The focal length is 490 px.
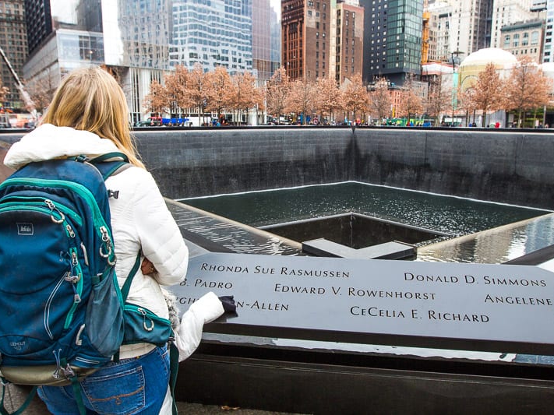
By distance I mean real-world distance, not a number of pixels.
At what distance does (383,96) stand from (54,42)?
42.5 metres

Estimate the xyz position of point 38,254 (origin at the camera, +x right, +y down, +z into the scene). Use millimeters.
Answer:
(-655, 128, 1347)

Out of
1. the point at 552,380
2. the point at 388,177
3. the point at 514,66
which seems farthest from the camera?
the point at 514,66

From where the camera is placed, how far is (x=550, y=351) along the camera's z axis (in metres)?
2.57

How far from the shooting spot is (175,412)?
6.27 feet

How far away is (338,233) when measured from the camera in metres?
13.9

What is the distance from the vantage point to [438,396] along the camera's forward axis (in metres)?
2.80

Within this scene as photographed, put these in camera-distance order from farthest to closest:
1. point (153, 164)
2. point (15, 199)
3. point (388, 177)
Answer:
1. point (388, 177)
2. point (153, 164)
3. point (15, 199)

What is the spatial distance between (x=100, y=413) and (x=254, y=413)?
4.96 ft

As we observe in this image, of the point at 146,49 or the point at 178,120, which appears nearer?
the point at 178,120

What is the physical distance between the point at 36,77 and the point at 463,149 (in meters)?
64.8

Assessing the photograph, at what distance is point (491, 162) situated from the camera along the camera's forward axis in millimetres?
18702

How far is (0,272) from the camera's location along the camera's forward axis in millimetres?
1397

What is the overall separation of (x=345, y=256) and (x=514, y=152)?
1581 cm

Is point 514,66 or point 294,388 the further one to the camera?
point 514,66

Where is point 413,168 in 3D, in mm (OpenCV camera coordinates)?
(5906, -1689, 21196)

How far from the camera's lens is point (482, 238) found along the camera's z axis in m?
7.29

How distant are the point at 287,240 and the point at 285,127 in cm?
1831

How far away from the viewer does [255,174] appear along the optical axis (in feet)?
68.1

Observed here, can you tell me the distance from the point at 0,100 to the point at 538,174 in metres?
36.1

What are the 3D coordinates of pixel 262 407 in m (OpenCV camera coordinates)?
(-0.09, 1.22, 2.98)

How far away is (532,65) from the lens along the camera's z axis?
39.1 m
